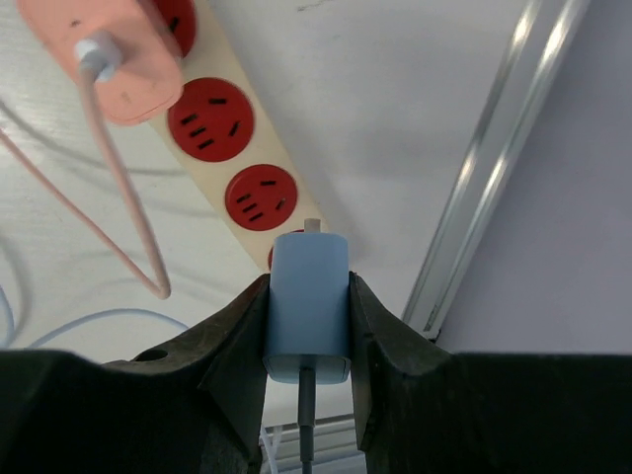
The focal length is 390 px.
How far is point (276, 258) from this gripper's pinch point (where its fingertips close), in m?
0.022

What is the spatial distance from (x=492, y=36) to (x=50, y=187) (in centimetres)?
25.0

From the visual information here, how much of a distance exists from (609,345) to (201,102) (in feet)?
0.929

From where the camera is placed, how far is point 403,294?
318 mm

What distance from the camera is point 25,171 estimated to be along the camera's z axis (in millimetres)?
182

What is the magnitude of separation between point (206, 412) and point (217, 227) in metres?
0.176

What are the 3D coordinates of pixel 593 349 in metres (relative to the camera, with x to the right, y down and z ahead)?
(0.182, 0.077, 0.259)

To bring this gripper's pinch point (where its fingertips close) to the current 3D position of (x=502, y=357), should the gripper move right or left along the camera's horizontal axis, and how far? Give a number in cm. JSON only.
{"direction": "right", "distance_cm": 2.1}

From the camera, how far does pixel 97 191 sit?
0.198 m

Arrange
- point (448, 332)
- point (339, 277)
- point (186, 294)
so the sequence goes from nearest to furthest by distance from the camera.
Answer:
point (339, 277)
point (186, 294)
point (448, 332)

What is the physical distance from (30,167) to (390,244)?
0.711 feet

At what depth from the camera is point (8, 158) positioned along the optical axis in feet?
0.581

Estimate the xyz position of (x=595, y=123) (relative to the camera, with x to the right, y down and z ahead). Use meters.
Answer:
(0.185, -0.075, 0.260)

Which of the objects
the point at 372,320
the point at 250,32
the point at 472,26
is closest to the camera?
the point at 372,320

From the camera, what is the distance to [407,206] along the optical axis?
27.0 cm

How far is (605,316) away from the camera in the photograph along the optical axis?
0.252 m

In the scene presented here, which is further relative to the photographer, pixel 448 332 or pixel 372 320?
pixel 448 332

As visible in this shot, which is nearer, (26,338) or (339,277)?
(339,277)

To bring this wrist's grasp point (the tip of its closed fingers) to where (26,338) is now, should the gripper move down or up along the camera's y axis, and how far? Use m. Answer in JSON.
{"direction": "down", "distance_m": 0.043}

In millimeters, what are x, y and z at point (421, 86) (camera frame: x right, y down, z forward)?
(56, -86, 223)

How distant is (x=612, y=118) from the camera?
25.0 cm

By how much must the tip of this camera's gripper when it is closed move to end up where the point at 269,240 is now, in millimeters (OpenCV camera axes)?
(-24, -15, 60)

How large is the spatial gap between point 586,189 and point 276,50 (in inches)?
8.94

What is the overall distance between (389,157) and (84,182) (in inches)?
6.70

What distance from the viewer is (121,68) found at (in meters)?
0.111

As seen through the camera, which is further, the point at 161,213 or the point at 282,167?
the point at 161,213

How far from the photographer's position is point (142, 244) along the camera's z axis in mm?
217
